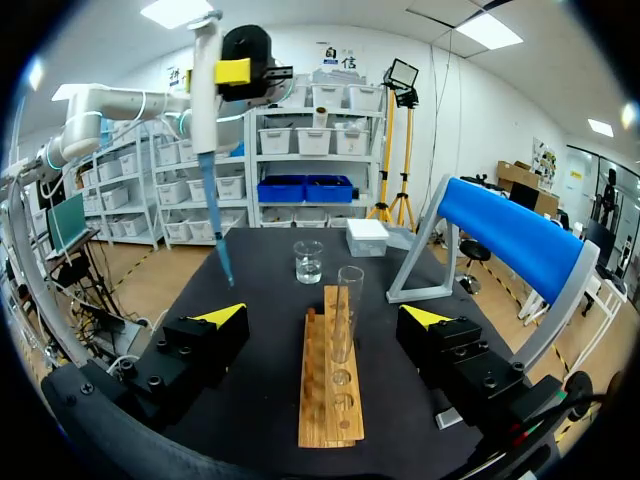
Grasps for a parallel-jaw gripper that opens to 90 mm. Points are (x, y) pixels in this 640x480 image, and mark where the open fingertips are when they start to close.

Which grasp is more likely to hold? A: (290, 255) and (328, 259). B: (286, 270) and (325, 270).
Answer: A

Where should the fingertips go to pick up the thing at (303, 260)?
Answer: [[290, 258], [326, 257]]

